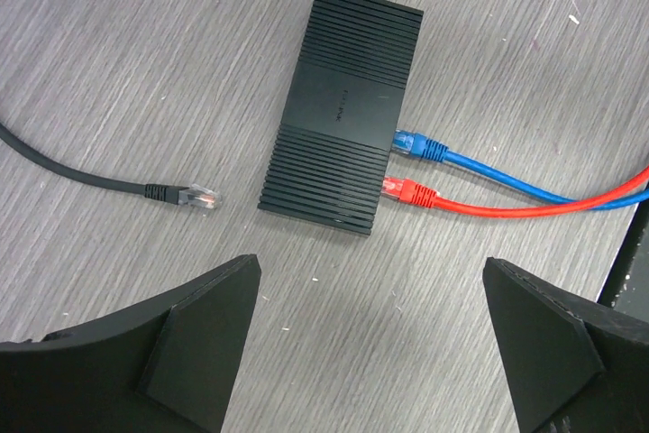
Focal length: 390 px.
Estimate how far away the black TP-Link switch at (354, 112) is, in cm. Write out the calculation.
True size ≈ 6.5 cm
Edge pixels: (287, 96), (397, 123)
Size in pixels = sqrt((397 - 287)^2 + (123 - 96)^2) = 113 px
Distance = focal length * true size / size in pixels = 390 * 6.5 / 113 = 22.4 cm
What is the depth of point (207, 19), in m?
0.247
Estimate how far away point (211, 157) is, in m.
0.241
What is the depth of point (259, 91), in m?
0.247
